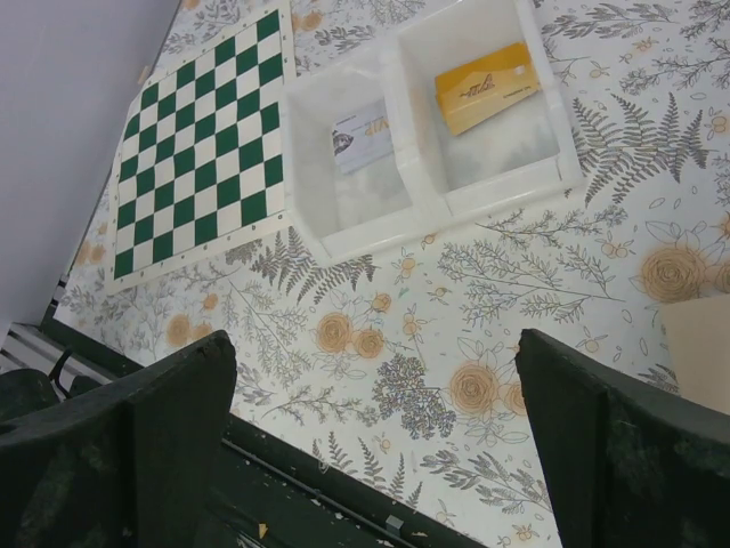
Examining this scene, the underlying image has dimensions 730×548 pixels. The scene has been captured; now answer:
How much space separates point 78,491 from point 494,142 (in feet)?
1.421

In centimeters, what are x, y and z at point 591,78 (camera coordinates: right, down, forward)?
(19.6, -16.9, 42.1)

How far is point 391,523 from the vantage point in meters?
0.404

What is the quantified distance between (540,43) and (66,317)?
2.229 ft

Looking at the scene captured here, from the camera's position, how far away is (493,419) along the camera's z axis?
0.385 metres

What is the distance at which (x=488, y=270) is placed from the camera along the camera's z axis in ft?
1.377

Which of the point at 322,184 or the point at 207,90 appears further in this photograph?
the point at 207,90

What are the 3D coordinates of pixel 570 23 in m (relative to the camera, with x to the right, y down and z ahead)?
(0.188, -0.228, 0.444)

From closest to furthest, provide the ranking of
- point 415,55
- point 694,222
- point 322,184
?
point 694,222 → point 415,55 → point 322,184

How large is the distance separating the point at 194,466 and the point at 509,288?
0.334 m

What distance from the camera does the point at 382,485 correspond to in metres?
0.414

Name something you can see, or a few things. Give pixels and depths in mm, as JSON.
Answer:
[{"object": "orange card", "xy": [484, 87], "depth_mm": 456}, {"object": "white tray", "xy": [438, 212], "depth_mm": 412}, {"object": "pale whitish-blue card", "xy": [364, 136], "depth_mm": 510}]

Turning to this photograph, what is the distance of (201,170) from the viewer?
637 mm

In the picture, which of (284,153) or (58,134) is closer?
(284,153)

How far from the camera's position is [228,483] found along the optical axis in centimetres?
48.8

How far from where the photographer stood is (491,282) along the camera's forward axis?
1.365ft

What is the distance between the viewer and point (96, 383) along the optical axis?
621mm
